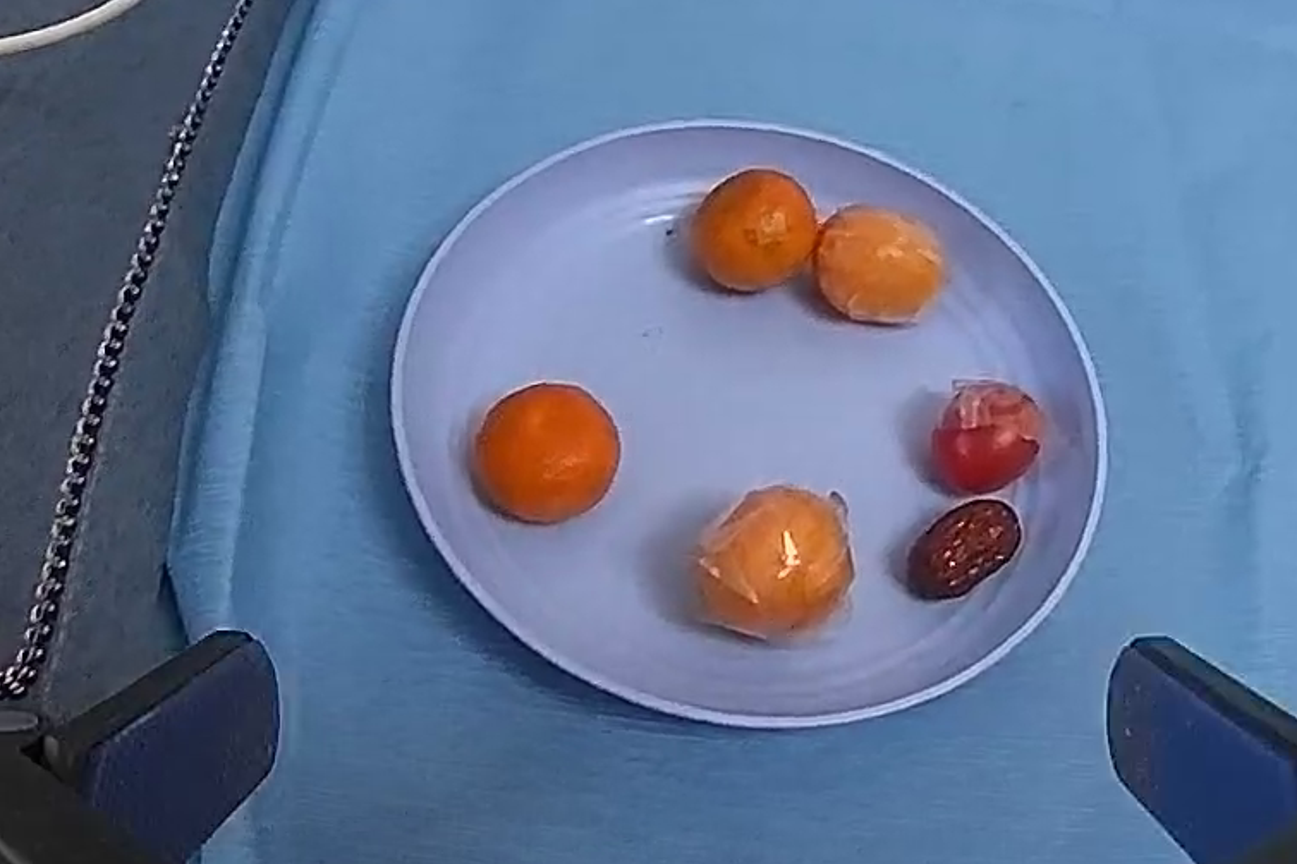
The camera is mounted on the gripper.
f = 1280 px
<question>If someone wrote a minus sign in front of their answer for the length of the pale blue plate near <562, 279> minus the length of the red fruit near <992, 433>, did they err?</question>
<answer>yes</answer>
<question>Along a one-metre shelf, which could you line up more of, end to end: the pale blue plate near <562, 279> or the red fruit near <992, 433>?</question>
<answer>the red fruit</answer>
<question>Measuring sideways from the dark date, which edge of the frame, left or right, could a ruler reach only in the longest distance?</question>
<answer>left</answer>
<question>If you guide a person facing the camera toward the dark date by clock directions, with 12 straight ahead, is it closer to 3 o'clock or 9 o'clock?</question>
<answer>9 o'clock</answer>
